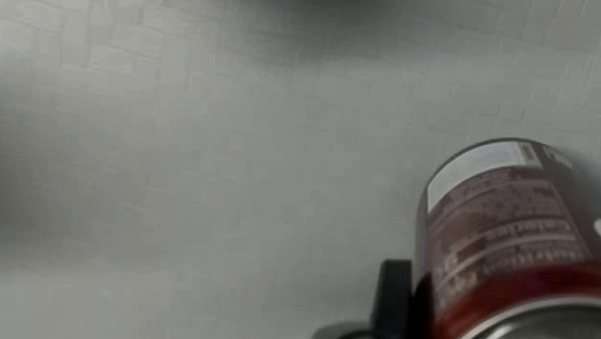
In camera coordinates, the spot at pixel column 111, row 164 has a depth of 24.2 centimeters.
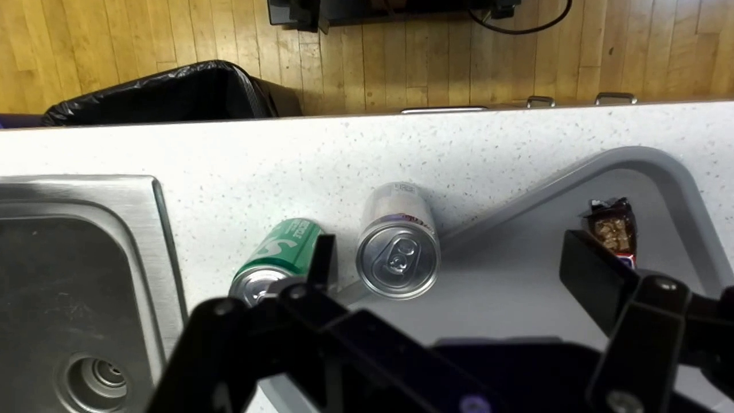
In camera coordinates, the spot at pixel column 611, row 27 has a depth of 109.7 centimeters.
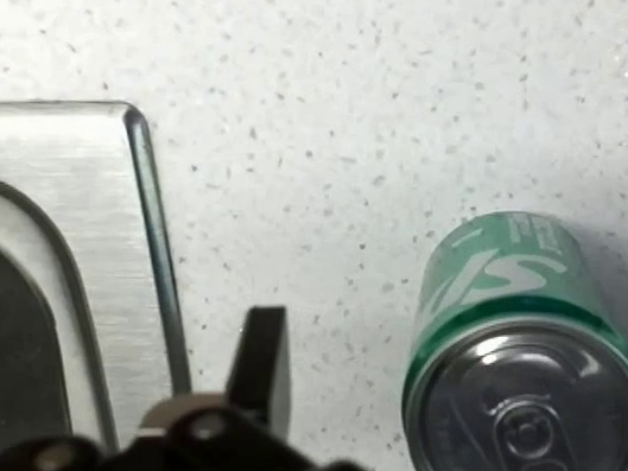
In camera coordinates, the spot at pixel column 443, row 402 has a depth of 19.1 centimeters.
